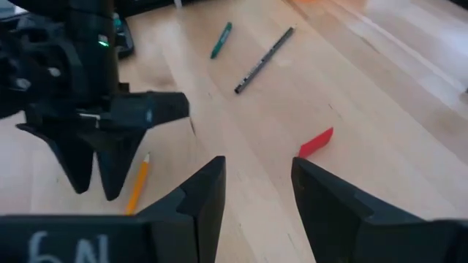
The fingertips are 13.2 centimeters off the table.
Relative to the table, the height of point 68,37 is 13.5 centimeters.
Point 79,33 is 13.3 centimeters above the table.
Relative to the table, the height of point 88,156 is 3.0 centimeters.
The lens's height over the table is 23.4 centimeters.
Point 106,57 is 11.1 centimeters above the table.
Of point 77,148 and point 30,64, point 30,64 is higher.
